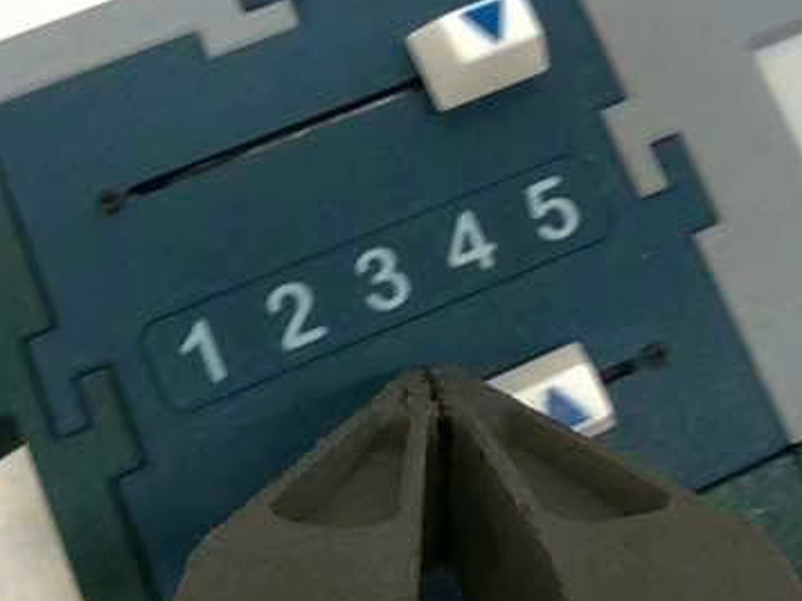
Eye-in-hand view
When the bottom slider @ (571,397) is pulled away from the numbers, which side of the bottom slider @ (571,397) goes first, left or right? Right.
Viewing this image upside down (turned, not mirrored), which side of the numbers is the bottom slider @ (571,397) on, right or left? Left.
Scanning the photo from top to bottom, do you reach the numbers before the bottom slider @ (571,397)? Yes.
